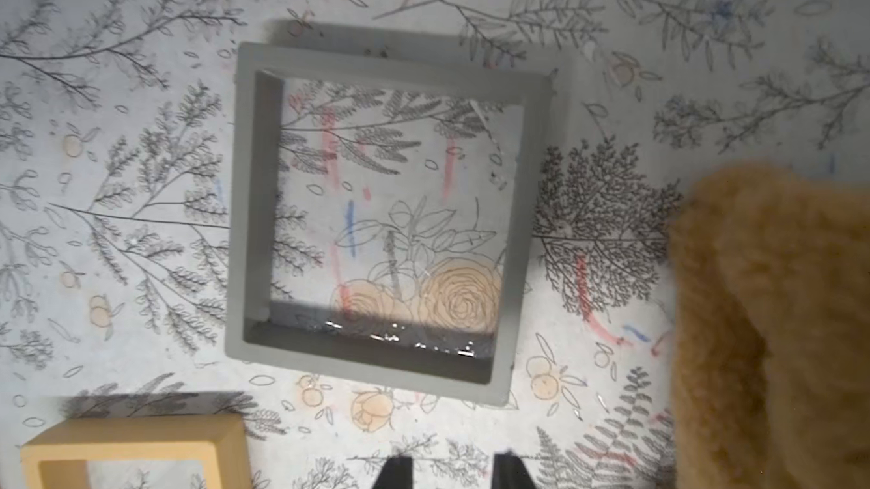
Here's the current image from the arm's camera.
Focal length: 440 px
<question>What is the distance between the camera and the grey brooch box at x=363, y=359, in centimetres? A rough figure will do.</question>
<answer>17</answer>
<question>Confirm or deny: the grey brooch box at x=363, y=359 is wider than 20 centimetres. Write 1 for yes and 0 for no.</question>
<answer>0</answer>
